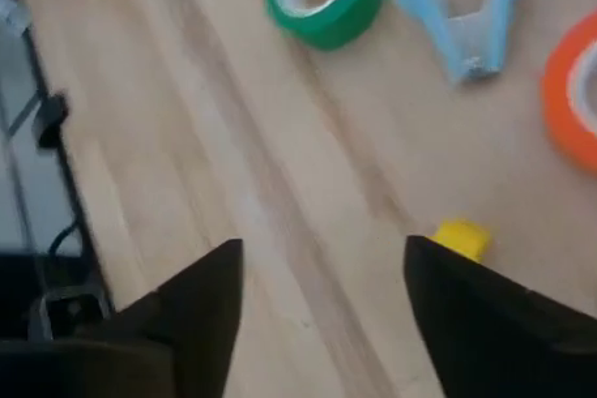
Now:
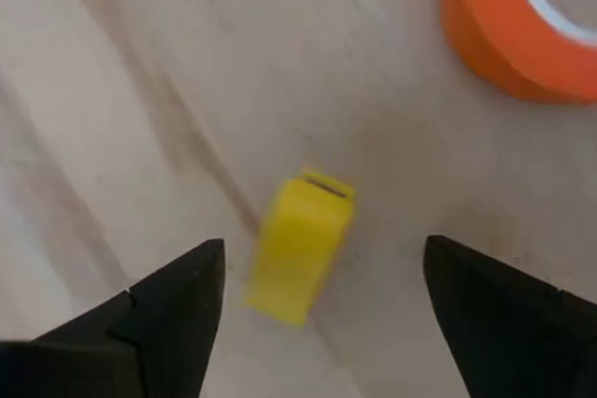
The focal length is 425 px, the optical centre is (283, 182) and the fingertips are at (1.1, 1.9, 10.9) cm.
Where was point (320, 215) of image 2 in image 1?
[467, 240]
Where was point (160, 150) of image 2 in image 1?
[366, 206]
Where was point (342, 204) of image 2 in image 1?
[481, 235]
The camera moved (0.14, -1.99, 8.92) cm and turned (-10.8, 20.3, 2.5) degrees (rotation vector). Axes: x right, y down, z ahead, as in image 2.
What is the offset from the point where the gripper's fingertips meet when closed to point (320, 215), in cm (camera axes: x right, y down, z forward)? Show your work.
Match in image 1: (467, 240)
Lens distortion: small
Without the rotation = (467, 240) rotated by (10.8, -20.3, -2.5) degrees = (306, 153)
Shift in y = 153 - 215 = -62 px
Pixels from centre = 153 - 182 = -29 px
Depth = (focal length × move down - pixels from centre × move ahead) / shift = (425 × (-1.99) - (-29) × 8.92) / (-62) = (-845.75 - (-258.68)) / (-62) = -587.07 / (-62) = 9.5 cm
Right of the camera = (x - centre x) × depth / focal length = (320 - 283) × 9.5 / 425 = 0.8 cm
Down from the camera = (y - centre y) × depth / focal length = (215 - 182) × 9.5 / 425 = 0.7 cm
From the fingertips = (right, down, depth) - fingertips = (0.8, 0.7, 9.5) - (1.1, 1.9, 10.9) = (-0.3, -1.2, -1.4) cm
Is that point where the fingertips would close? maybe
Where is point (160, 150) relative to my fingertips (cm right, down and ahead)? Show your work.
Match in image 1: (366, 206)
Lens distortion: small
Without the rotation = (366, 206) rotated by (10.8, -20.3, -2.5) degrees = (213, 124)
Shift in x = 213 - 160 = 53 px
Pixels from centre = 213 - 283 = -70 px
Depth = (focal length × move right - pixels from centre × move ahead) / shift = (425 × 0.14 - (-70) × 8.92) / 53 = (59.5 - (-624.4)) / 53 = 683.9 / 53 = 12.9 cm
Right of the camera = (x - centre x) × depth / focal length = (160 - 283) × 12.9 / 425 = -3.7 cm
Down from the camera = (y - centre y) × depth / focal length = (150 - 182) × 12.9 / 425 = -1.0 cm
From the fingertips = (right, down, depth) - fingertips = (-3.7, -1.0, 12.9) - (1.1, 1.9, 10.9) = (-4.8, -2.9, 2.0) cm
Is that point where the fingertips would close? no
